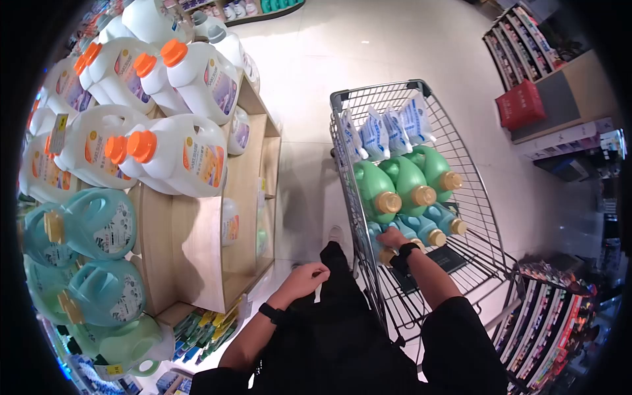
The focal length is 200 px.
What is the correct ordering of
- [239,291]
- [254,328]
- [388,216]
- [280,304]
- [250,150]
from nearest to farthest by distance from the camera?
[254,328] < [280,304] < [388,216] < [239,291] < [250,150]

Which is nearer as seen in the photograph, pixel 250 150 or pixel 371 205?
pixel 371 205

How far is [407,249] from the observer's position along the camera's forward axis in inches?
18.80

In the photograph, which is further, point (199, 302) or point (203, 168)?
point (199, 302)

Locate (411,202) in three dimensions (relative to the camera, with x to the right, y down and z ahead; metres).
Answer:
(0.298, 0.015, 0.584)

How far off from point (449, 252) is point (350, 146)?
555 mm

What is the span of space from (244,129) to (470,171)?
0.892 metres

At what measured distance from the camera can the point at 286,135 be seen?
1348mm

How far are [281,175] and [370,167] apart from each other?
0.853m

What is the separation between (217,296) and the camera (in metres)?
0.518

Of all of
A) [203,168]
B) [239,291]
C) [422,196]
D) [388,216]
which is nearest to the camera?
[203,168]

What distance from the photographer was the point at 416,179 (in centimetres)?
57.5

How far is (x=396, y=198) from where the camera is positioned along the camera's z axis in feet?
1.673

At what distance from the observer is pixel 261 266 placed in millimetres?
1027

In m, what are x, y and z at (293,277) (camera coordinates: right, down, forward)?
(-0.053, 0.179, 0.432)

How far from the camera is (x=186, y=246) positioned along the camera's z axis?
534 millimetres

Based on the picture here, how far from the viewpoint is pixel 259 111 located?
85.7 centimetres

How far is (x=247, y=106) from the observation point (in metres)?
0.820

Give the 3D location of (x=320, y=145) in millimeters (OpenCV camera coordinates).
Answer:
(28, -354, 1347)

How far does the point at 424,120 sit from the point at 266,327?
75.1 centimetres

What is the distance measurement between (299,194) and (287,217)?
0.176 m

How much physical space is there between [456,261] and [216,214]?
0.816 metres

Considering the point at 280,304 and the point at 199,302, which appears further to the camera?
the point at 199,302
